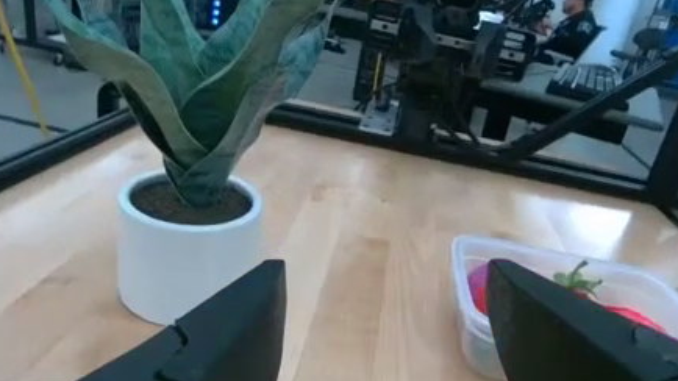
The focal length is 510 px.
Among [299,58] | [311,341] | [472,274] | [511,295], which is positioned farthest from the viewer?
[472,274]

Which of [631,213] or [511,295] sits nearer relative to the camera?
[511,295]

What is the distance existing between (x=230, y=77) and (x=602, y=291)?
0.325 m

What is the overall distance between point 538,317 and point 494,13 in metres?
0.535

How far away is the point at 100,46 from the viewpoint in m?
0.233

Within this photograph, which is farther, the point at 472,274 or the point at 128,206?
the point at 472,274

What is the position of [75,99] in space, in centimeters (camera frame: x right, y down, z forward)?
(-153.3, -53.2, 295.4)

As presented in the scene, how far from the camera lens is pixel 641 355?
0.064 metres

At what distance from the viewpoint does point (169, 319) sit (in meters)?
0.328

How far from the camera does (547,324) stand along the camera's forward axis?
80 millimetres

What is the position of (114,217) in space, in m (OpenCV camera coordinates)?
(-0.195, 0.024, 0.440)

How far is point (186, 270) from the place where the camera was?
0.314 metres

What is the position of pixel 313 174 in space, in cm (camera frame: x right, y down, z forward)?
(-3.1, -1.9, 60.8)

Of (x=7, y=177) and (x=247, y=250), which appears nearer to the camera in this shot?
(x=247, y=250)

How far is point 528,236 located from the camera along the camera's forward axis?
1.801 feet

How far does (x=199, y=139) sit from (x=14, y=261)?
184mm

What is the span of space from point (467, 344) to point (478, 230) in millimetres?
226

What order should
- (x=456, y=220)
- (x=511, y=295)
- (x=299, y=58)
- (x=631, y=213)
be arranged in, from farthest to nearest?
(x=631, y=213), (x=456, y=220), (x=299, y=58), (x=511, y=295)

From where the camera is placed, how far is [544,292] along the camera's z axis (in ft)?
0.284

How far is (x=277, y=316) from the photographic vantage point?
0.305 ft

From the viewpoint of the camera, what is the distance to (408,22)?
0.543 meters

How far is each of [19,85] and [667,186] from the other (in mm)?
3437

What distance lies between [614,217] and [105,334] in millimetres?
602
